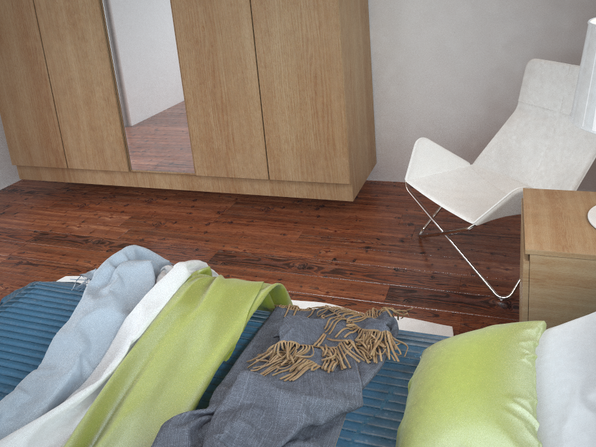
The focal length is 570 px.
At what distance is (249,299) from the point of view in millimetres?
1755

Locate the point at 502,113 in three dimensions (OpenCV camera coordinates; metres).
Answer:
(1.11, -0.59, 3.02)

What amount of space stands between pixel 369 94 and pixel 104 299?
191cm

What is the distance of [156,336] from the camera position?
1.62 metres

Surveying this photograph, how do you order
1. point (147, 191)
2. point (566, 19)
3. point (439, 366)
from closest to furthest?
1. point (439, 366)
2. point (566, 19)
3. point (147, 191)

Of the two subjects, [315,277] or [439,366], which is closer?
[439,366]

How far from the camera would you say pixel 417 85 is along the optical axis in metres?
3.10

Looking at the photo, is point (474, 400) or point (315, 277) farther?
point (315, 277)

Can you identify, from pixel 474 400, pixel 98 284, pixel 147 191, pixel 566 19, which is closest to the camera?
pixel 474 400

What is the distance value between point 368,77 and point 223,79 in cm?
81

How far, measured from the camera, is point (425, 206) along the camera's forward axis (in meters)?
3.08

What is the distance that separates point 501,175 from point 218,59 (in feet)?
4.88

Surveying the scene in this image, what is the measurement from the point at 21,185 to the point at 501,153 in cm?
311

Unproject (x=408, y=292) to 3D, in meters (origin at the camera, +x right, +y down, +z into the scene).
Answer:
(0.45, 0.27, 2.39)

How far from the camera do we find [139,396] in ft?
4.71

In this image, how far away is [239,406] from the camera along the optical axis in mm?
1311

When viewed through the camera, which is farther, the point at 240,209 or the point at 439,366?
the point at 240,209

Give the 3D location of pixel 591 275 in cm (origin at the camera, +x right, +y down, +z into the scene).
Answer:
(79, 14, 157)

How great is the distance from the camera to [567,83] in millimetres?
2354

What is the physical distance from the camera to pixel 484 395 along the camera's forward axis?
1.17 meters

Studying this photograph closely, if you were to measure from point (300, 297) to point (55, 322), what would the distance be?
94 centimetres

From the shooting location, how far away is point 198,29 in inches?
108

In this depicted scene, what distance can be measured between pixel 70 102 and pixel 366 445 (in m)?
2.66
